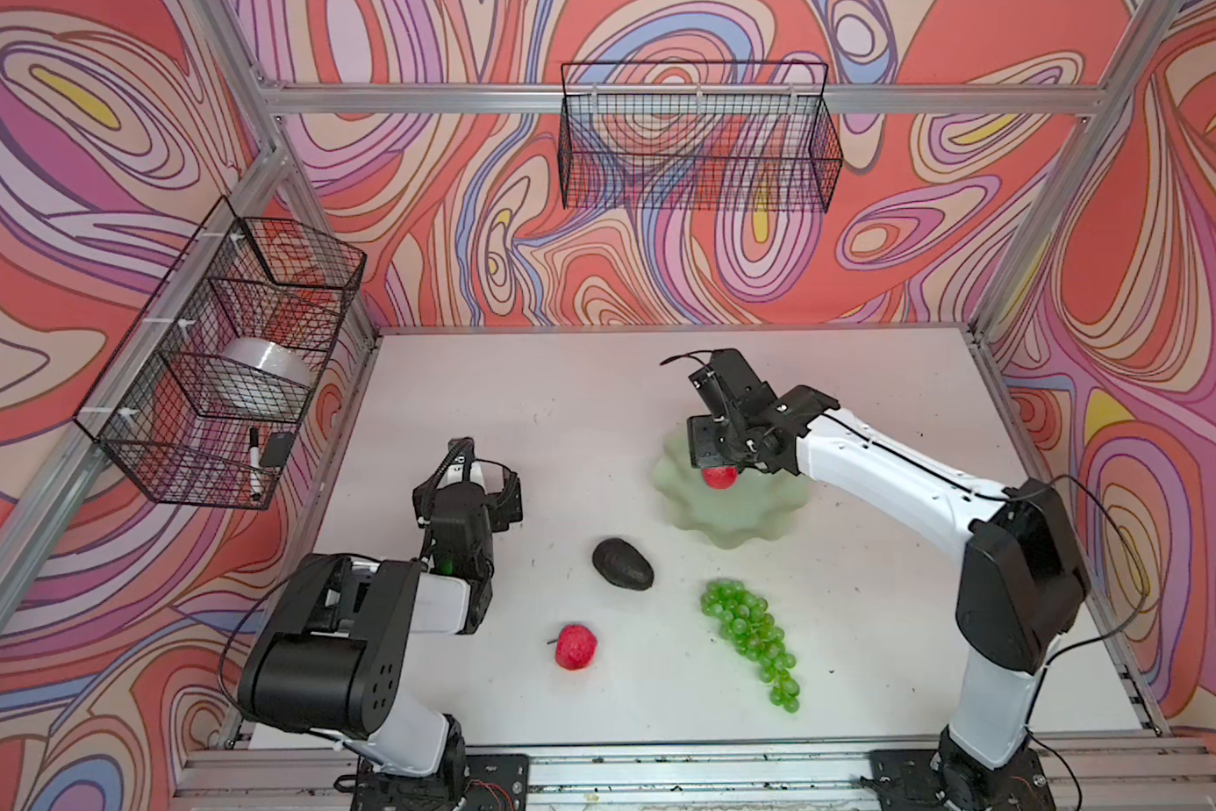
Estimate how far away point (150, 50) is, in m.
0.73
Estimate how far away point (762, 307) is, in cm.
126.0
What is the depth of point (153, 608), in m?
0.73
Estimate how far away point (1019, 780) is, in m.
0.75
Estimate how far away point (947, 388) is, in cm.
116.3
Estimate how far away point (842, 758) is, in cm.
78.6
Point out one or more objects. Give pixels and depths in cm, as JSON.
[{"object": "aluminium front rail", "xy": [215, 786], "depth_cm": 75.7}]
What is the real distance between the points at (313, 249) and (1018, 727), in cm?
97.3
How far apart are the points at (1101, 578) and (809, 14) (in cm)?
92.2
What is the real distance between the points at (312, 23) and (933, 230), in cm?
100.6
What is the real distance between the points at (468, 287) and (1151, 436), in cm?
109.7
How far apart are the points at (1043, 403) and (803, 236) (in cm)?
50.0
